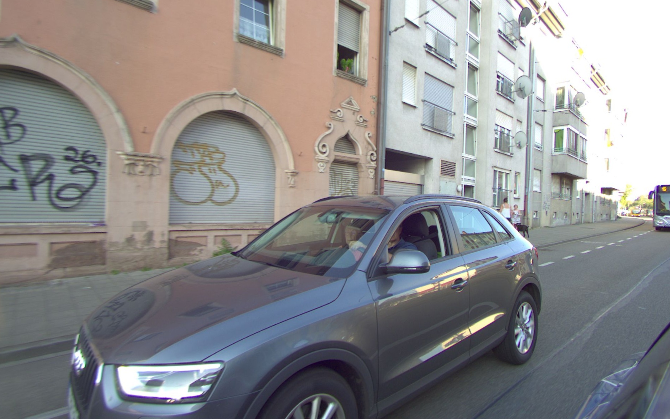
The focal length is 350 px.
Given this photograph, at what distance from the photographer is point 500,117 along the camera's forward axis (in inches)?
688

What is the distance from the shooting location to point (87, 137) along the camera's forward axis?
635cm

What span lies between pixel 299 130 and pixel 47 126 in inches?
202

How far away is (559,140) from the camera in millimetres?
23189

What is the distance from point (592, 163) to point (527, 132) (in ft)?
51.1

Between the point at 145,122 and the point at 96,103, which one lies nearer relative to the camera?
the point at 96,103

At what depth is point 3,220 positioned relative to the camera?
568 cm

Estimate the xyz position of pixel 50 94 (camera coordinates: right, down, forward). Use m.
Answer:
(-4.94, -1.92, 6.01)

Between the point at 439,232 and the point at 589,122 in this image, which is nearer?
the point at 439,232

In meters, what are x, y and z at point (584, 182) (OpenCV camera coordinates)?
(20.29, -2.11, 29.03)

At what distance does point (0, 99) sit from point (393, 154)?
12.0 meters

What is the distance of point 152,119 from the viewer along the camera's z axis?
6800 millimetres

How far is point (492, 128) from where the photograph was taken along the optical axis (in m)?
16.7

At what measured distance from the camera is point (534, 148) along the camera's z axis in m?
20.6

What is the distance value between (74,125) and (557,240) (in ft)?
52.4

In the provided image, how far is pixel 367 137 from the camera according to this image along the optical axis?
10.7m

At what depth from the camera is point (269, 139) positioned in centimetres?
869

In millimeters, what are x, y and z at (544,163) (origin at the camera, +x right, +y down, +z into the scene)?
(12981, -2760, 22016)

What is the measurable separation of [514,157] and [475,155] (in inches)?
133

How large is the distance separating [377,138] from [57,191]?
806cm

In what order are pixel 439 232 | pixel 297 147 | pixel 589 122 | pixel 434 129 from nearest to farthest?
1. pixel 439 232
2. pixel 297 147
3. pixel 434 129
4. pixel 589 122

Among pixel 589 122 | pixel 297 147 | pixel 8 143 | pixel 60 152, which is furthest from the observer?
pixel 589 122

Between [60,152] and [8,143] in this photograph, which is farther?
[60,152]
